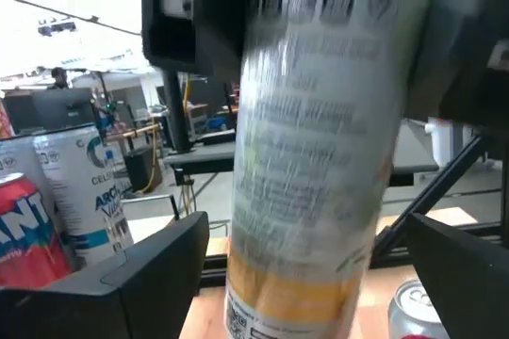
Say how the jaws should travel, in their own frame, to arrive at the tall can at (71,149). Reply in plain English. It's 211 millimeters left, 23 millimeters down and 183 millimeters forward in the gripper's frame.
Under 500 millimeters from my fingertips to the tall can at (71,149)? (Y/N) Y.
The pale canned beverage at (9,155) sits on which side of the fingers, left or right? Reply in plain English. Left, I think.
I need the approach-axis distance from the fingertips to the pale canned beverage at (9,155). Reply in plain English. The pale canned beverage at (9,155): 184 millimeters.
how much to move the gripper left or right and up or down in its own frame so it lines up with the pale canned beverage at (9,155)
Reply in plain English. Shift 273 millimeters left and 30 millimeters down.
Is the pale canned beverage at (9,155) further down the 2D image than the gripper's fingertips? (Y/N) N.
